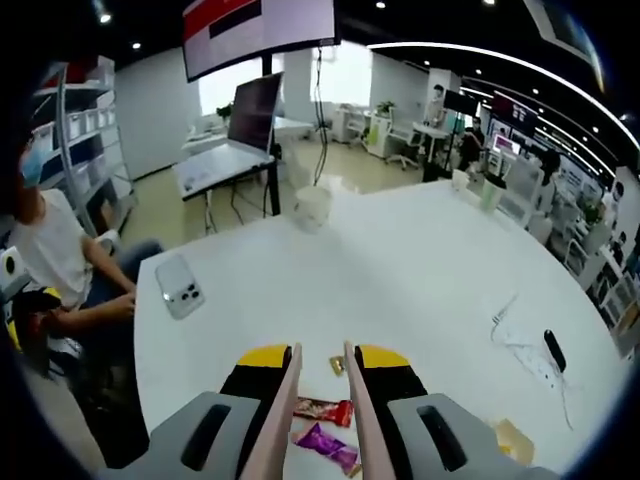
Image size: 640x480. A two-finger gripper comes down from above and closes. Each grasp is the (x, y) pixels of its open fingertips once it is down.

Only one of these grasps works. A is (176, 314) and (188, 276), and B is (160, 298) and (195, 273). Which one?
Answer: B

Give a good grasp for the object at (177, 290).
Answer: [[159, 295], [196, 272]]

